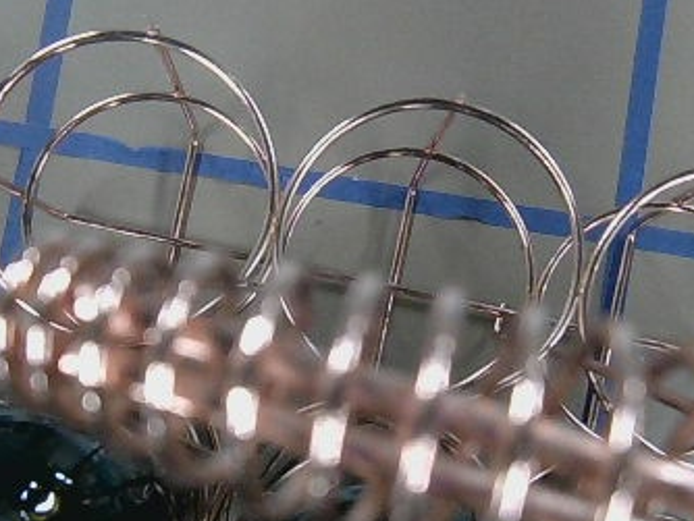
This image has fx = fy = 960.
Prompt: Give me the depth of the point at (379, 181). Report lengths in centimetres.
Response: 38.4 centimetres.

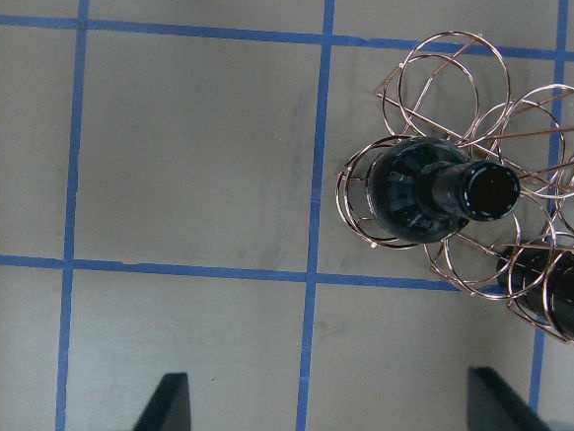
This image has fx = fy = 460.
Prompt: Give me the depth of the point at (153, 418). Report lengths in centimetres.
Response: 11.7 centimetres.

